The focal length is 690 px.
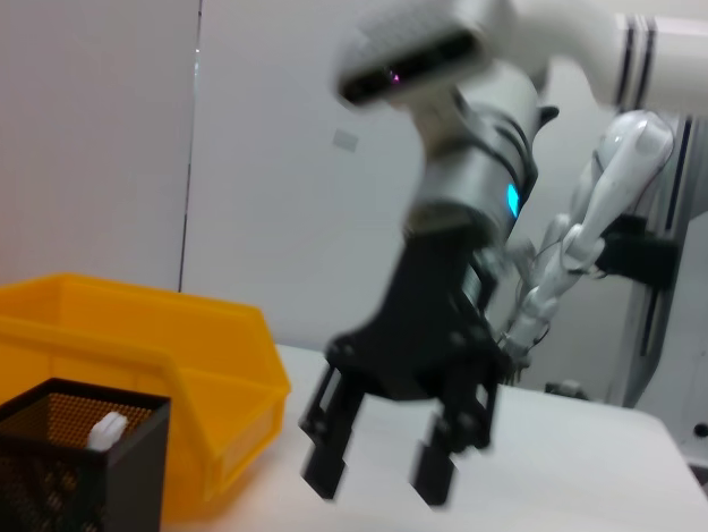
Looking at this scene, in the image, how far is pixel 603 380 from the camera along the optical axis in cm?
254.7

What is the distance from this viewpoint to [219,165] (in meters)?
0.86

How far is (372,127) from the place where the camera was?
83.1cm

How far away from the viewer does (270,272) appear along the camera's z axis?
879 mm

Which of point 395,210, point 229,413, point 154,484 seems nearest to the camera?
point 154,484

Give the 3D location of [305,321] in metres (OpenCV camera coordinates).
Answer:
(-0.063, 0.071, 0.884)

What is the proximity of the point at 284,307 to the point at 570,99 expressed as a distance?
187.6 cm

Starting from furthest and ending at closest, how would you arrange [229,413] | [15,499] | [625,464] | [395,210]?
[395,210] > [625,464] > [229,413] > [15,499]

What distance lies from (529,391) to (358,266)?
25.3 cm

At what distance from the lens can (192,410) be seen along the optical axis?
0.42 metres

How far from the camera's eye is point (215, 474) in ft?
1.44

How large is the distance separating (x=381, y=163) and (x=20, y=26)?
0.45 meters

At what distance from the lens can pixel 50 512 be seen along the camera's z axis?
0.32 metres

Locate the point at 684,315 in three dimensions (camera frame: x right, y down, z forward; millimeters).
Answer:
(917, 139, 1943)

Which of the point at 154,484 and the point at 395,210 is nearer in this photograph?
the point at 154,484

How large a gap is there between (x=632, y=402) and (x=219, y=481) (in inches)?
73.00

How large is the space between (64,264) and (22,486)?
59.1cm

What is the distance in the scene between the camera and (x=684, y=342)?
6.414ft

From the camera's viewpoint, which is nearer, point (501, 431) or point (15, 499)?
point (15, 499)

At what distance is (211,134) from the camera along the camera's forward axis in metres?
0.86

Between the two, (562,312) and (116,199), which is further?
(562,312)

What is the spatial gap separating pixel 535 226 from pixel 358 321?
71.34 inches

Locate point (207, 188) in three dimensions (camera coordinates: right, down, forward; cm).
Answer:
(-18.4, -9.7, 87.0)
